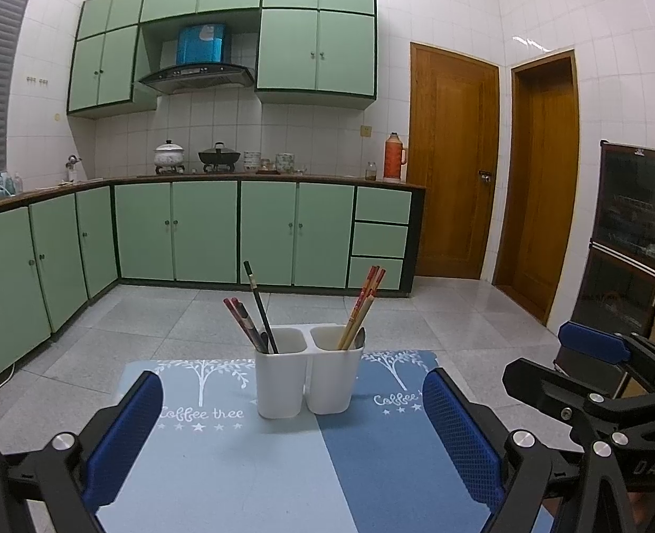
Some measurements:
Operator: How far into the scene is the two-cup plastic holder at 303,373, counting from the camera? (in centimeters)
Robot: 41.9 centimeters or so.
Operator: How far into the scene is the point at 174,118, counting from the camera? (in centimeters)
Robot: 219.3 centimeters or so.
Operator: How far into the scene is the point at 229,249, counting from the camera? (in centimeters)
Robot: 204.5 centimeters or so.
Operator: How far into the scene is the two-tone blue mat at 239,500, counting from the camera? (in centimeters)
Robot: 29.0 centimeters or so.
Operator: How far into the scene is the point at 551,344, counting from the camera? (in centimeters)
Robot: 172.5 centimeters or so.
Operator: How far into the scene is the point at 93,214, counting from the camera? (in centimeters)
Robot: 162.5 centimeters or so.
